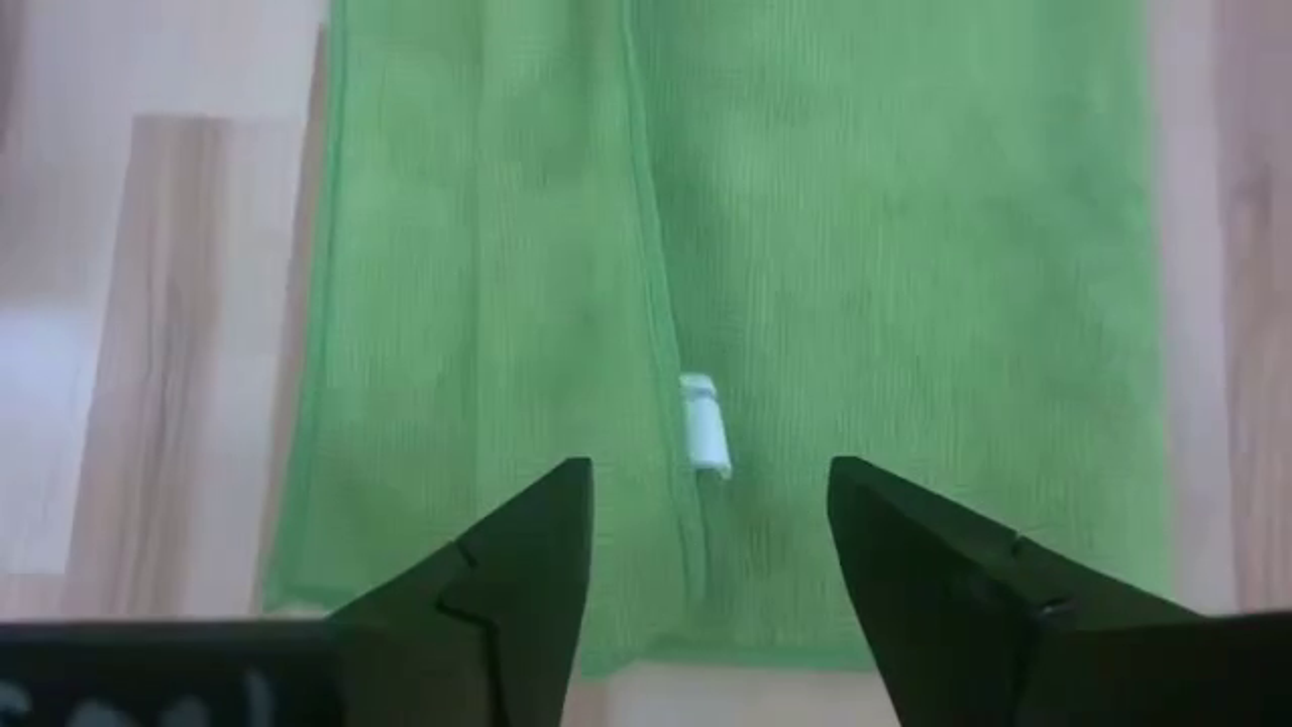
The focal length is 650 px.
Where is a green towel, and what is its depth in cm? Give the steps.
Pixel: (796, 198)
Edges: (309, 337), (1157, 337)
Size in pixels = 1157 - 309 = 848 px
Actual size ≈ 19.6 cm
Depth = focal length × actual size / size in pixels = 650 × 19.6 / 848 = 15.0 cm
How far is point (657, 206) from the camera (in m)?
0.15
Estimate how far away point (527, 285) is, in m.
0.15
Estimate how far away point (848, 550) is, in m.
0.10
